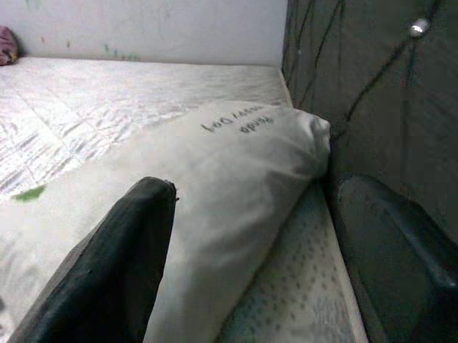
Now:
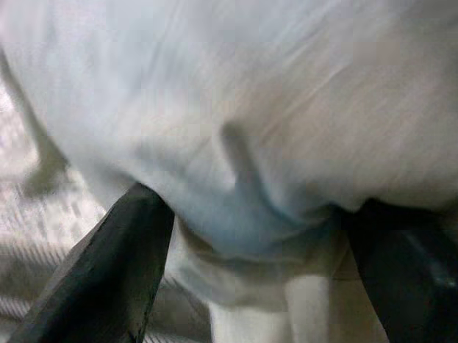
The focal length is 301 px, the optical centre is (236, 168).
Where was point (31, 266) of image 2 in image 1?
out of view
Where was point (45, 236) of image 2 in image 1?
out of view
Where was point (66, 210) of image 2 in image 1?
out of view
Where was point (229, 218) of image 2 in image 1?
out of view
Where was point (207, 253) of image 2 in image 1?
out of view
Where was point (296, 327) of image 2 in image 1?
out of view
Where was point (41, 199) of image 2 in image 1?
out of view
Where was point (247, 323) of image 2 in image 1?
out of view
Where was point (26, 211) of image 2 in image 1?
out of view
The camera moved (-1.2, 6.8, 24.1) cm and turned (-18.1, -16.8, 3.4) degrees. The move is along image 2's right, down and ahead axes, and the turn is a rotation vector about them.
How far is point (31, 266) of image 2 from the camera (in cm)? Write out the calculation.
Same point in image 1: out of view, so can't triangulate
Depth by eye ≈ 22.5 cm
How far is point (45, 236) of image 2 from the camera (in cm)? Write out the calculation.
Same point in image 1: out of view, so can't triangulate
Depth by eye ≈ 23.0 cm
